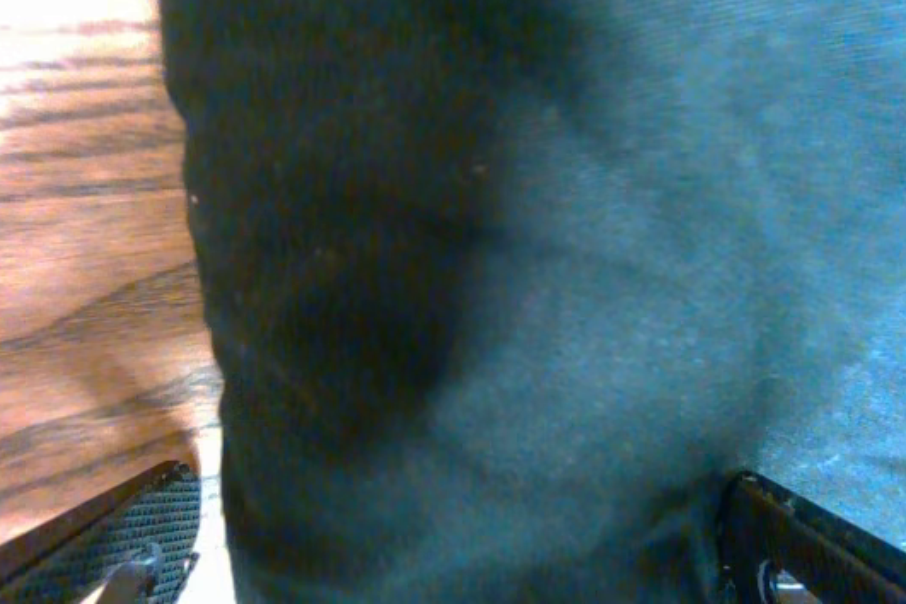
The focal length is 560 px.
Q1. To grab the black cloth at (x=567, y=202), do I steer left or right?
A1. Confirmed: right.

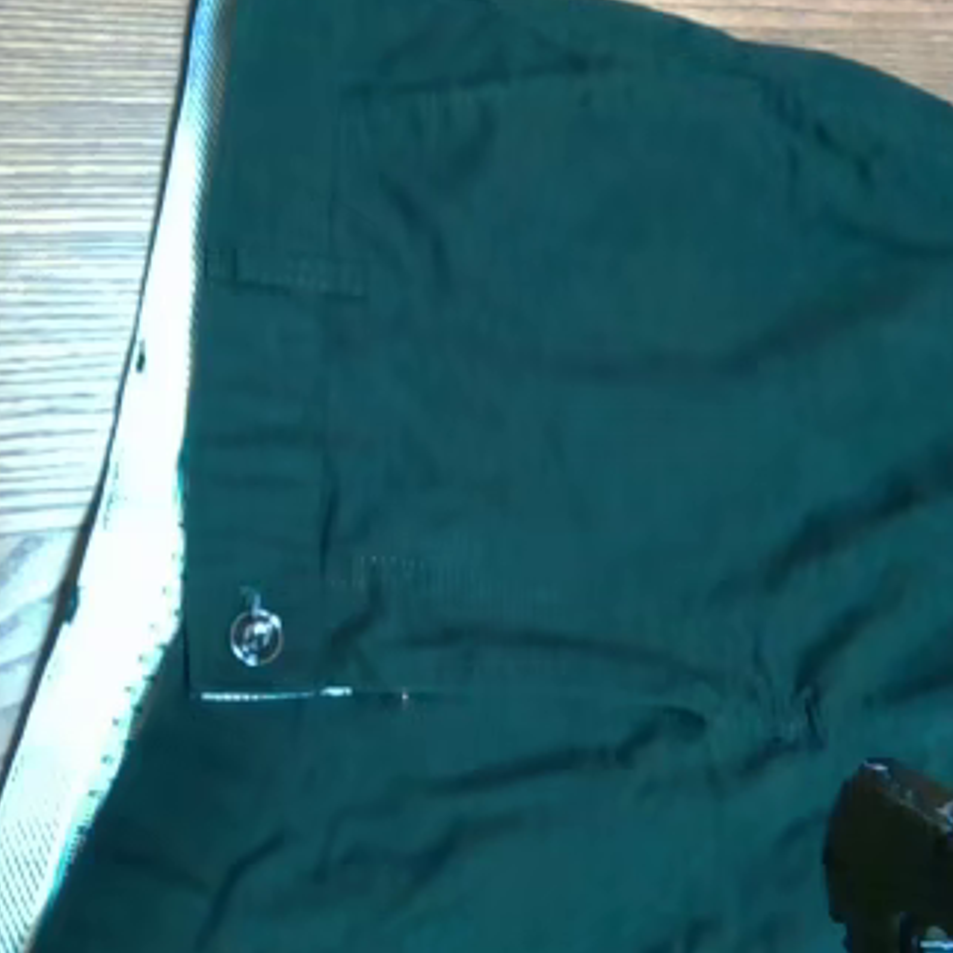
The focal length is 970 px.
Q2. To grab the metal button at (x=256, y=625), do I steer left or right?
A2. Confirmed: left.

